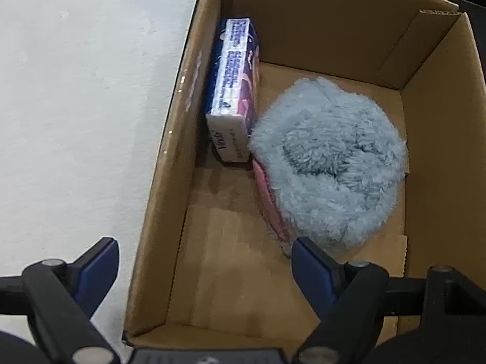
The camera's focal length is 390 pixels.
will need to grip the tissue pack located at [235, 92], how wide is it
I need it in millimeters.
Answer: 22 mm wide.
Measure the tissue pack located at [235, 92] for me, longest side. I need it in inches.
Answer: Best guess, 3 in.
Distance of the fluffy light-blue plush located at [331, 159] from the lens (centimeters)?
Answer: The depth is 18 cm.
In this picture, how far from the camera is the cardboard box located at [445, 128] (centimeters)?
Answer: About 19 cm.
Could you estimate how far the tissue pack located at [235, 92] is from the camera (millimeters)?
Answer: About 191 mm.
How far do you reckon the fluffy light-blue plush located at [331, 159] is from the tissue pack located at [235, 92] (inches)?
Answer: Approximately 2 in.
